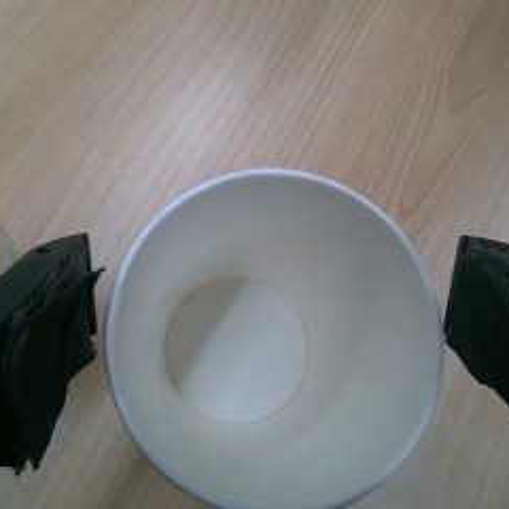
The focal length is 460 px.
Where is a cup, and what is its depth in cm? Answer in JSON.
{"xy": [276, 336], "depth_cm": 16.8}
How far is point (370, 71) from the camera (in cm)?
20.9
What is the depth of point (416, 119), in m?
0.205
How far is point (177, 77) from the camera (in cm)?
20.1
